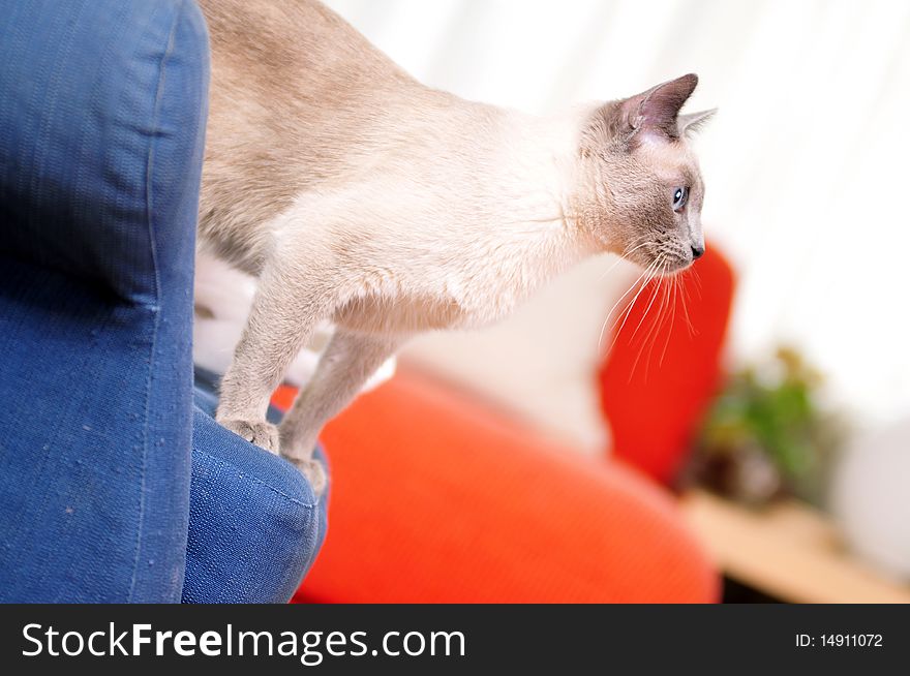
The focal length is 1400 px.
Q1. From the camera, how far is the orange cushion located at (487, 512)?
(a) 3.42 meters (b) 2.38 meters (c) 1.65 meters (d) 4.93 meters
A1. c

